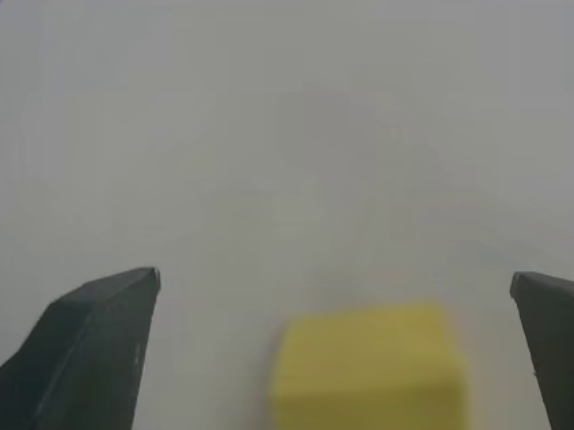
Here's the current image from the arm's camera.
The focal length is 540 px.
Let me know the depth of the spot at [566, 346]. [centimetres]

Its depth is about 8.0 cm.

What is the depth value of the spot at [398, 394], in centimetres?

The spot at [398, 394] sits about 10.4 cm away.

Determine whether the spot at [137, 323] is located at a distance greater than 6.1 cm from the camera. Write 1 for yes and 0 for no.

1

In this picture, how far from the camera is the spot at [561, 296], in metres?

0.082 m or so.

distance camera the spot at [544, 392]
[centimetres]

Maybe 8.6 cm.

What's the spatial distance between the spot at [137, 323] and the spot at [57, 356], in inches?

Around 1.0 in, point to point.

